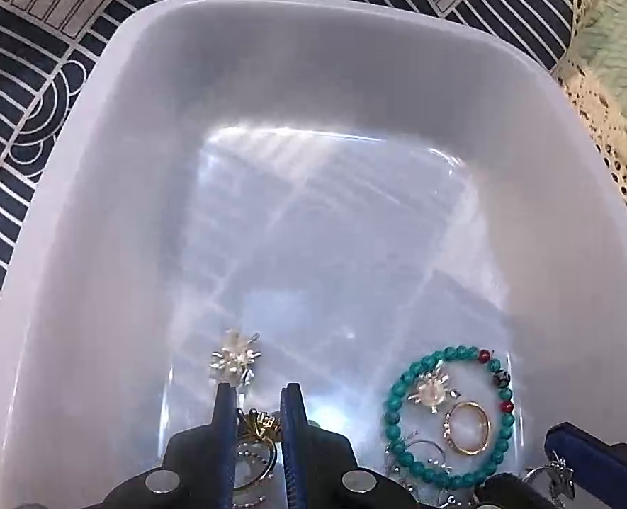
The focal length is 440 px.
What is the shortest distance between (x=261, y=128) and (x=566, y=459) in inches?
8.06

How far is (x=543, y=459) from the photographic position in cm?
15.1

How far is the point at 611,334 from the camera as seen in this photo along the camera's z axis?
0.138 meters

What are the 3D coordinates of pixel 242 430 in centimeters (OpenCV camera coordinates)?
(-2.4, 6.2, 14.4)

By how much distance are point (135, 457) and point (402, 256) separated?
0.457 ft

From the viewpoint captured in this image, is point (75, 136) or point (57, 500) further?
point (75, 136)

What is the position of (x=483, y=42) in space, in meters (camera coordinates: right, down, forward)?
(0.092, -0.111, 0.197)

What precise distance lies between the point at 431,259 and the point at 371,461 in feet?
0.314

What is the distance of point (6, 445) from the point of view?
7.1 centimetres

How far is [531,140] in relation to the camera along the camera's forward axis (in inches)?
7.57

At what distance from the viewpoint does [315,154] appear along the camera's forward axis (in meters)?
0.222

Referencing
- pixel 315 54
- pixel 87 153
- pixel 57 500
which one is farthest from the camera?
pixel 315 54

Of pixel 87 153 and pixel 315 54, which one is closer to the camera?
pixel 87 153

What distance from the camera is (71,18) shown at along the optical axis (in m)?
0.162

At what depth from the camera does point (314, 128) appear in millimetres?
230

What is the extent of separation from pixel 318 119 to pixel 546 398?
0.177m

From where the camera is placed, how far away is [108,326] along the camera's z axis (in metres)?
0.120

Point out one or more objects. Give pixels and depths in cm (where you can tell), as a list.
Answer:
- white plastic tray (181, 53): 17.9 cm
- gold ring (469, 428)
- turquoise bead bracelet (400, 386)
